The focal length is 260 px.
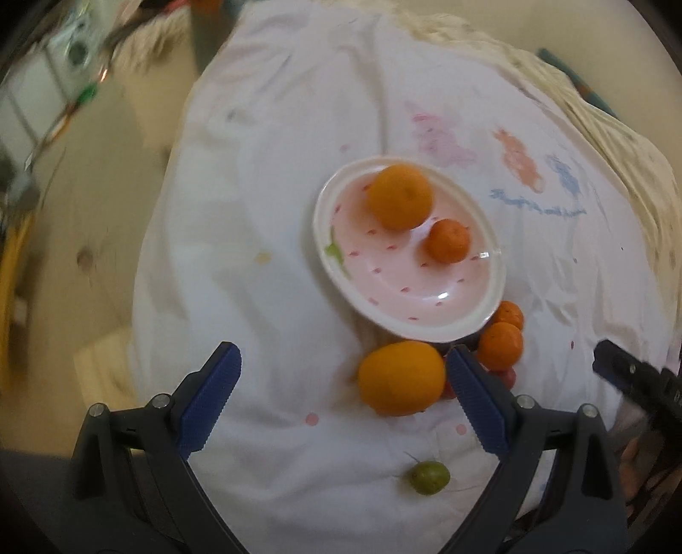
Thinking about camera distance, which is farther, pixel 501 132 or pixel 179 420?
pixel 501 132

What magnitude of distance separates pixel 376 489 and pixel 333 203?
246mm

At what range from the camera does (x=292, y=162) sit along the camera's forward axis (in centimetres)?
24.2

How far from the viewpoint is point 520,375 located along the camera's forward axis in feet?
0.69

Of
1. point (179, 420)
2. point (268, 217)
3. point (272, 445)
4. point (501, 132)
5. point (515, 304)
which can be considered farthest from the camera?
point (501, 132)

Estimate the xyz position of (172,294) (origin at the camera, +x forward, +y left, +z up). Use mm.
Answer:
(174, 133, -16)

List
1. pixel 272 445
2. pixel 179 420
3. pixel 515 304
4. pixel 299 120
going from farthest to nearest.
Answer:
pixel 299 120 → pixel 515 304 → pixel 272 445 → pixel 179 420

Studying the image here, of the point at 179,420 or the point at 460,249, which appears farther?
the point at 460,249

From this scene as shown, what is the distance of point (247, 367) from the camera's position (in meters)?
0.17

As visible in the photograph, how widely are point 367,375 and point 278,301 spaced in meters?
0.08

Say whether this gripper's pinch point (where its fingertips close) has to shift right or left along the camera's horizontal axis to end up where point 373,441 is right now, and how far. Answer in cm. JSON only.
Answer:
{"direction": "right", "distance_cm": 2.3}

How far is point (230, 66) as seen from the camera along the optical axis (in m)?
0.27

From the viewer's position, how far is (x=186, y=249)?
7.35 inches

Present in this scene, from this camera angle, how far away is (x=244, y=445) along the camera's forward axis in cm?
14.6

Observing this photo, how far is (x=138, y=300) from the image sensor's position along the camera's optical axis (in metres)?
0.19

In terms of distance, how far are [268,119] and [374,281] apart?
209 millimetres

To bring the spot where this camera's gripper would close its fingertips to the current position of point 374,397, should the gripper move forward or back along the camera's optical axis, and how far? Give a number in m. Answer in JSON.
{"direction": "forward", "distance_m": 0.030}

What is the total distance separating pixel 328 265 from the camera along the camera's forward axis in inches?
7.87

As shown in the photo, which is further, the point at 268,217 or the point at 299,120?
the point at 299,120

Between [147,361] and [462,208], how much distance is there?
348 mm

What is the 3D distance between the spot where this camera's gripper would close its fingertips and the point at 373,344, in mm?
81

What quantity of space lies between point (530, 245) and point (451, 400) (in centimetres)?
23.0

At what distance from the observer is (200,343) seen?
0.16 meters

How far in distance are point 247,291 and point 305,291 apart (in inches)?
1.73

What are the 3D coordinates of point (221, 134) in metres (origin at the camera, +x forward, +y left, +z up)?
(0.228, 0.128, 0.147)

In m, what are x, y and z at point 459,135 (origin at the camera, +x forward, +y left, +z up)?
(0.340, -0.182, 0.216)

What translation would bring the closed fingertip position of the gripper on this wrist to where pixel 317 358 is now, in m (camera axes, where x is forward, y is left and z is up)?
(0.055, 0.018, -0.027)
